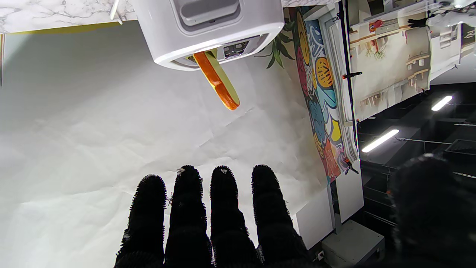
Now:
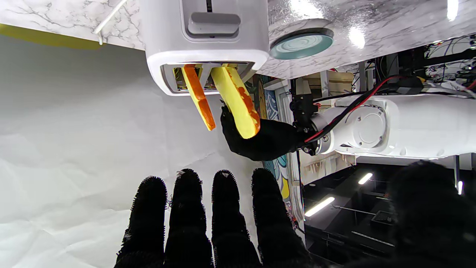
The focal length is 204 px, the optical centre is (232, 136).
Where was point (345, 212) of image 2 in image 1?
[411, 144]
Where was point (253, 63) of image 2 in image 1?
[266, 34]
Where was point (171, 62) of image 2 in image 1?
[179, 57]
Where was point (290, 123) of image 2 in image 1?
[341, 54]
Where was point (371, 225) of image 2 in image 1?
[444, 155]
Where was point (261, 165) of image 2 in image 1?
[306, 110]
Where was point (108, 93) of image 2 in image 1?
[144, 69]
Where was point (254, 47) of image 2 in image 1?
[262, 21]
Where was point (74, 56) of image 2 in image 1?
[105, 39]
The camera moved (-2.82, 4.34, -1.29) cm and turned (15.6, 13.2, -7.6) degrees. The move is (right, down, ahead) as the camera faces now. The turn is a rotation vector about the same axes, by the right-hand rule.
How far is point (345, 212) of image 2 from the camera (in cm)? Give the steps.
In image 1: (411, 144)
Lens distortion: small
With the camera's turn undone = (411, 144) rotated by (-15.6, -13.2, 7.6) degrees = (343, 215)
Disparity in y = 215 - 212 = 3 px, too small to triangulate
Estimated depth ≈ 412.4 cm
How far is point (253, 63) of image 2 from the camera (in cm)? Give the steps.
In image 1: (266, 34)
Lens distortion: small
With the camera's turn undone = (266, 34) rotated by (-15.6, -13.2, 7.6) degrees = (226, 99)
Disparity in y = 99 - 63 = 36 px
Pixels from centre = 99 - 136 = -37 px
Depth = (focal length * move down - pixels from centre * move ahead) / disparity = (204 * 4.34 - (-37) * (-1.29)) / 36 = (885.36 - 47.73) / 36 = 837.63 / 36 = 23.3 cm
